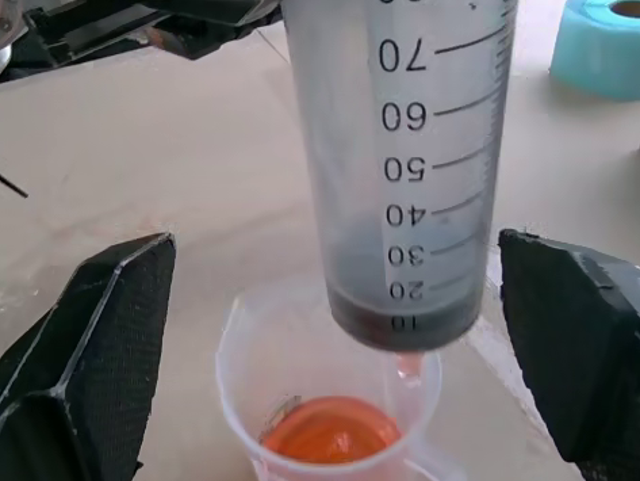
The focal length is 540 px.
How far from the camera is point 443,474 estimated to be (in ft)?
0.711

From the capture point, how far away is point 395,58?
9.5 centimetres

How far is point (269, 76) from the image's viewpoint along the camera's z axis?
1.624ft

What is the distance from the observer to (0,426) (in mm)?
55

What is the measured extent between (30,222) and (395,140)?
1.111 ft

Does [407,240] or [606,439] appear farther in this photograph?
[407,240]

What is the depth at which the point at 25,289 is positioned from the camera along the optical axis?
0.316 m

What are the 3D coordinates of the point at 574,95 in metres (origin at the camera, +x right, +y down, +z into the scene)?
(0.201, -0.115, 0.434)

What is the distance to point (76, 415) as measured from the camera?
0.061m

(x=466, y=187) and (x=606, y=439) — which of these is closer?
(x=606, y=439)

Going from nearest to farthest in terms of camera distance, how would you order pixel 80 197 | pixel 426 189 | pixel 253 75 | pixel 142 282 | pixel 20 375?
pixel 20 375, pixel 142 282, pixel 426 189, pixel 80 197, pixel 253 75

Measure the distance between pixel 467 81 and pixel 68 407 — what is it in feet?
0.273

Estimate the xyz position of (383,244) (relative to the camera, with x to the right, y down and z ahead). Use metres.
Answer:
(0.014, 0.001, 0.121)

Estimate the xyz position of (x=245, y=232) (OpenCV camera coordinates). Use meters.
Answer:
(-0.047, -0.005, 0.338)

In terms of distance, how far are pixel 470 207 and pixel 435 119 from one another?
0.024 m

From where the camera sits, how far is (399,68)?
0.315 ft

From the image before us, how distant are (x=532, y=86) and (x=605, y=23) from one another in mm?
66

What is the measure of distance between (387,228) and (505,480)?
5.73 inches

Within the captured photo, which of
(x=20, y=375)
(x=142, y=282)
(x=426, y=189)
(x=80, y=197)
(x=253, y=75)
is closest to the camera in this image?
(x=20, y=375)

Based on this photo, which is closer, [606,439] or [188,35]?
[606,439]

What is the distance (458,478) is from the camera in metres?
0.216

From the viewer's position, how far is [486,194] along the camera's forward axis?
0.118 metres
